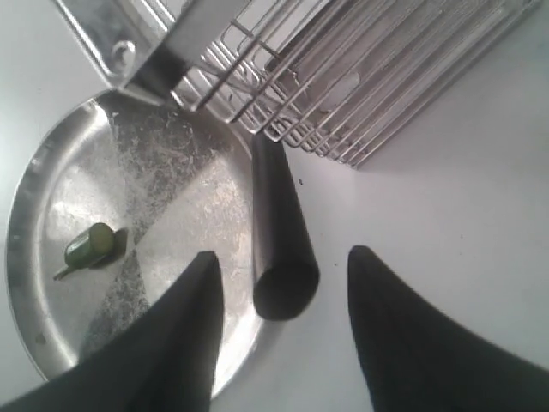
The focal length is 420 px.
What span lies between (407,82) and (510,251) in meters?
0.123

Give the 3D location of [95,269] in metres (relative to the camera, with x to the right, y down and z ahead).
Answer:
(-0.155, 0.070, 0.373)

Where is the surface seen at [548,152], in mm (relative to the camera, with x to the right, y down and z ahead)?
(163, -22, 254)

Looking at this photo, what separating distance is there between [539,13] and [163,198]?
298mm

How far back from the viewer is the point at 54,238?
396 mm

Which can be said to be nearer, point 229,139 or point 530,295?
point 530,295

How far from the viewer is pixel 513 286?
25.0cm

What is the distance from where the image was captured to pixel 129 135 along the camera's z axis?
0.378m

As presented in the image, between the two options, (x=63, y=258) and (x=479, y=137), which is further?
(x=63, y=258)

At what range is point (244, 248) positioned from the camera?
1.045 feet

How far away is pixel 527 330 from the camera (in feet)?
0.800

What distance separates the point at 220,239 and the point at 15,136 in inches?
10.48

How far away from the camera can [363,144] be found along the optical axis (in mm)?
291

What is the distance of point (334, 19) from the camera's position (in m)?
0.307

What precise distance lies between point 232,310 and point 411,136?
17.8 cm

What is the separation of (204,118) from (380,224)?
0.540 feet

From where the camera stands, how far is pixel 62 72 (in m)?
0.424

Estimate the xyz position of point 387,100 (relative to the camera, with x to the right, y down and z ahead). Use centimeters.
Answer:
(7.7, -5.9, 28.6)

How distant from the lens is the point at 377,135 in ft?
0.944

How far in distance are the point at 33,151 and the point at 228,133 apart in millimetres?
222
